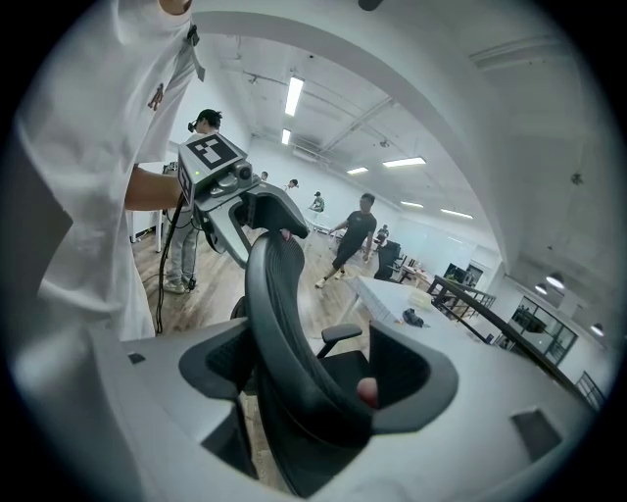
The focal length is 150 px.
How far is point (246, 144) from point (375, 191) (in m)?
5.341

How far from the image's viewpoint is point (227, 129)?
2.759m

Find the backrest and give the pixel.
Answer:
(283, 315)

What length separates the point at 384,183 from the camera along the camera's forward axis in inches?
223.84

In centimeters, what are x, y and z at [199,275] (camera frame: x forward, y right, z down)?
(146.0, -134.0, 32.2)

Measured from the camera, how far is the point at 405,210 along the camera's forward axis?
6.094 m

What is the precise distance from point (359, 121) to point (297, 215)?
3.744 metres

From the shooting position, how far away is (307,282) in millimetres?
2296

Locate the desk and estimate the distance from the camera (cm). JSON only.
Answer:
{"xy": [411, 304], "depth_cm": 103.9}

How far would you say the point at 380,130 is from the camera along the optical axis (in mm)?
2773

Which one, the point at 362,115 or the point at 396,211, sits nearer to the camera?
the point at 362,115

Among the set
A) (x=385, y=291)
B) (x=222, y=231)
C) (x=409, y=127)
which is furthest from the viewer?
(x=409, y=127)

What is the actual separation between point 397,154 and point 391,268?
350.1 cm

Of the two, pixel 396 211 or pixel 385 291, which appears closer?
pixel 385 291

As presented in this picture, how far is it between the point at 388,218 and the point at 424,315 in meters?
5.980

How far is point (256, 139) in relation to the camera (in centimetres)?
467.7

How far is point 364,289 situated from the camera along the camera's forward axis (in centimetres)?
109.8

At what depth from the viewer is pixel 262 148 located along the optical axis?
480.2 centimetres

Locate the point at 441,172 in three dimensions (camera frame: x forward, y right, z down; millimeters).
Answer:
(3158, 3619, -2147)
